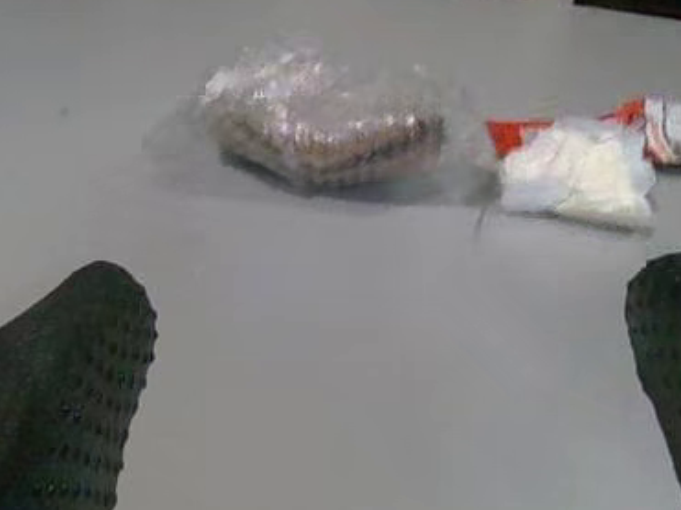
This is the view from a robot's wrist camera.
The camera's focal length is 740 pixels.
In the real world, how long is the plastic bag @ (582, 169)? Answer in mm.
65 millimetres
